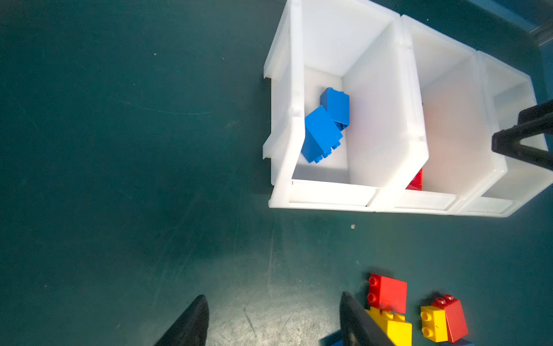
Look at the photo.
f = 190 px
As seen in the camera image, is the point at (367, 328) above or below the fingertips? The point at (367, 328) appears below the fingertips in the camera image.
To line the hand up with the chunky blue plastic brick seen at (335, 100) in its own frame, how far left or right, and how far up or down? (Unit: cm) Move the gripper 7.4 centimetres to the right and 6.7 centimetres up.
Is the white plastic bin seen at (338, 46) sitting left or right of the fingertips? From what I can see, right.
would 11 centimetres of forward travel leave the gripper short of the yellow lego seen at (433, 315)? no
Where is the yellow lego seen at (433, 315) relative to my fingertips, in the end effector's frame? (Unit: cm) In the gripper's frame, the offset from the fingertips to the yellow lego seen at (433, 315) is 18.9 centimetres to the right, 14.4 centimetres down and 7.4 centimetres forward.
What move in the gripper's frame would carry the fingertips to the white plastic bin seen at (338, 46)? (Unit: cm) The fingertips will meet the white plastic bin seen at (338, 46) after a gripper-frame move of 7.6 centimetres to the right, 11.8 centimetres up and 19.5 centimetres forward.
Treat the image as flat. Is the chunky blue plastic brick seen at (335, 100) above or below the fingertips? The chunky blue plastic brick seen at (335, 100) appears above the fingertips in the image.
